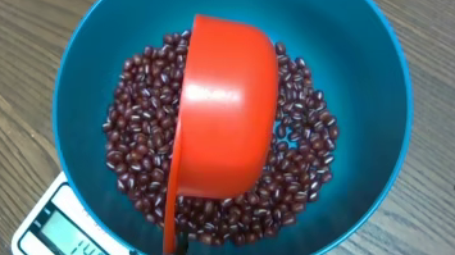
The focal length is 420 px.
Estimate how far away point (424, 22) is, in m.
0.302
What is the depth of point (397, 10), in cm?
30.8
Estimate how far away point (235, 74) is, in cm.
12.3
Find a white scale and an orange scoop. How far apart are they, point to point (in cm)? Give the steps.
White scale: at (68, 251), depth ≈ 27.3 cm
Orange scoop: at (227, 109), depth ≈ 12.2 cm
Gap across the image ≈ 12.2 cm
Depth gap = 27.3 − 12.2 = 15.1 cm
Distance = √(gap across the image² + depth gap²) = √(12.2² + 15.1²) = 19.4 cm
